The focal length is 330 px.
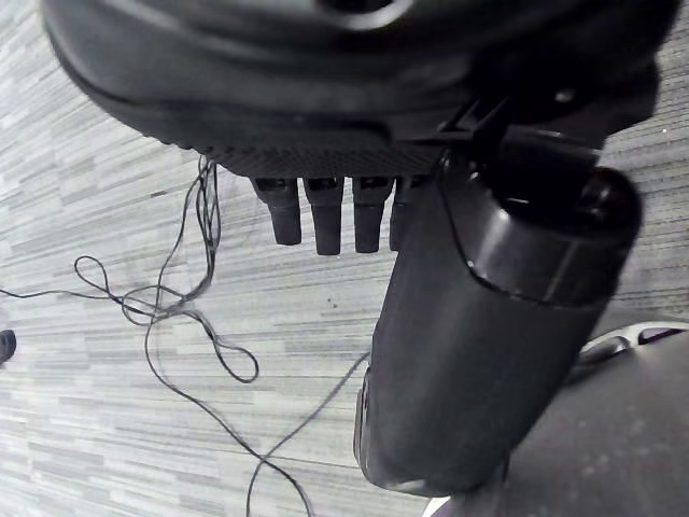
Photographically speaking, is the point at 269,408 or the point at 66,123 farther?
the point at 66,123

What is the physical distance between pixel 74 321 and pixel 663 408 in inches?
55.35

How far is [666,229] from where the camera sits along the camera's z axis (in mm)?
447

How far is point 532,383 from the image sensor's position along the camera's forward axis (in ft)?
0.215

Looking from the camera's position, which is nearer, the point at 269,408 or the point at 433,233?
the point at 433,233

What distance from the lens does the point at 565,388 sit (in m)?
0.169

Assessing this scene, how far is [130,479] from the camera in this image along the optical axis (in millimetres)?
1009

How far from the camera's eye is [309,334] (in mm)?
702

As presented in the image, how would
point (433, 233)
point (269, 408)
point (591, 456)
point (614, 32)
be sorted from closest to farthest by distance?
point (614, 32) → point (433, 233) → point (591, 456) → point (269, 408)

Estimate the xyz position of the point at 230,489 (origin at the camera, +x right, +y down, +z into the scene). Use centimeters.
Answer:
(-32.7, 56.0, 83.6)

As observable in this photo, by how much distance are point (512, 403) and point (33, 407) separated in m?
1.784

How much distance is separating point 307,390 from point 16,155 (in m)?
1.338

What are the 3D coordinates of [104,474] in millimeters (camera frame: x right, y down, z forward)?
(-833, 670, 1065)

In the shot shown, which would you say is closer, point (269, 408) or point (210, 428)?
point (269, 408)

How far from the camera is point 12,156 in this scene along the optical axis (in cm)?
113.6

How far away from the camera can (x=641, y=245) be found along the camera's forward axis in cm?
46.0

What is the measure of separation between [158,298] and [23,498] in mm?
1338

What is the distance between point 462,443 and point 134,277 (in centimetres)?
106.5

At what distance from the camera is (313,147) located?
6.3cm

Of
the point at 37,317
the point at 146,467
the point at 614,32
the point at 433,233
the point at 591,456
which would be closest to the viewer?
the point at 614,32

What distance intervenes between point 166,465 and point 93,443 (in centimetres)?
36.2

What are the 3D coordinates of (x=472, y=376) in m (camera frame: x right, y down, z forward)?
(0.024, 0.023, 0.069)

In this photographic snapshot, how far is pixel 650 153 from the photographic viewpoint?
447 millimetres
